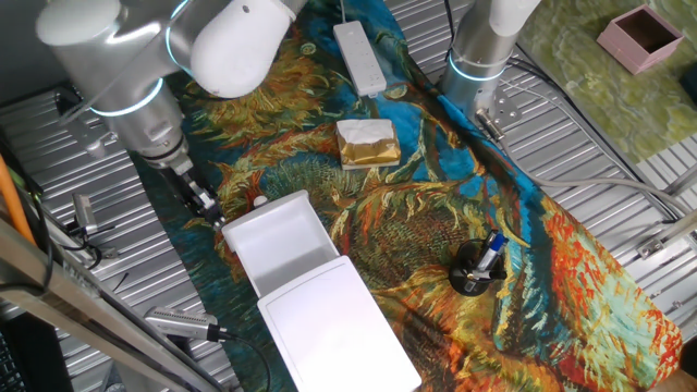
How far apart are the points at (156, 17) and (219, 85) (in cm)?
10.5
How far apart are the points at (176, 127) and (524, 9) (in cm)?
64.7
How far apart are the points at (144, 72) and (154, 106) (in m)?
0.049
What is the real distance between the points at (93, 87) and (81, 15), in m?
0.095
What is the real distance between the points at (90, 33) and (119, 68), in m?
0.052
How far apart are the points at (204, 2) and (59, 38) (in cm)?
16.0
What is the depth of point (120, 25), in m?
0.559
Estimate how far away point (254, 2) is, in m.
0.543
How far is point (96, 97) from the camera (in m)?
0.614
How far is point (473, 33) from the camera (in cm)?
98.8
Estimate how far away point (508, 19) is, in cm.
92.1
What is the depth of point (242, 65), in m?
0.568
